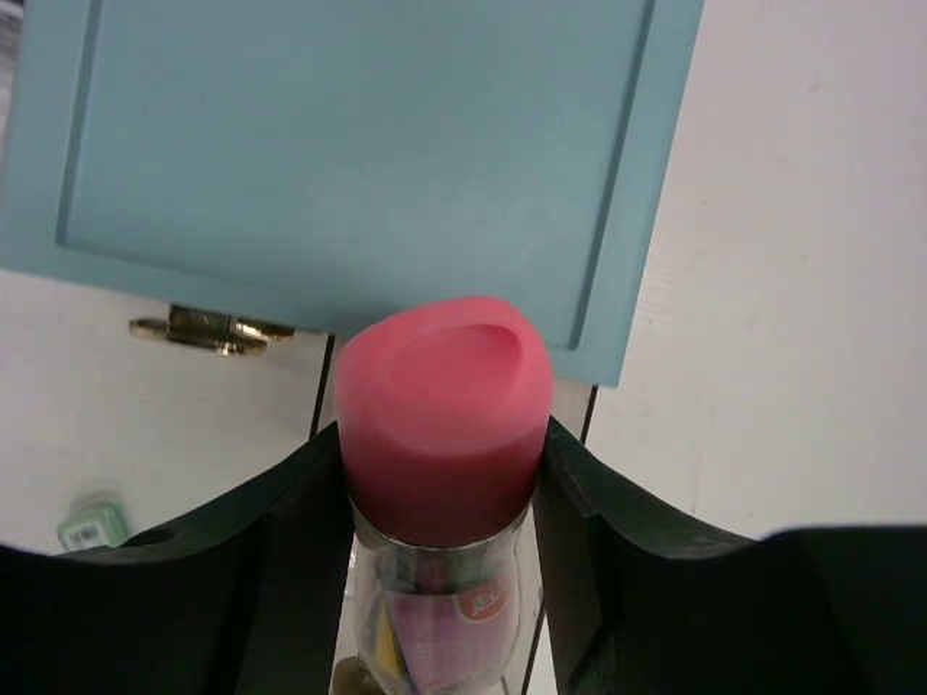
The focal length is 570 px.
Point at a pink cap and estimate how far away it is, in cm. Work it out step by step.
Pixel: (445, 384)
Endpoints: (430, 304), (467, 543)
Span in pixels = sqrt((467 - 430)^2 + (543 - 304)^2) = 242 px
Physical span: about 5.0 cm
Distance = focal length * physical span / span in pixels = 570 * 5.0 / 242 = 11.8 cm
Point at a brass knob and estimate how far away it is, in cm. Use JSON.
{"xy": [223, 333], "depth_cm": 17.1}
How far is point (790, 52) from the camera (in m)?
0.313
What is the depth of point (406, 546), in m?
0.121
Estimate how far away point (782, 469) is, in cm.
34.0
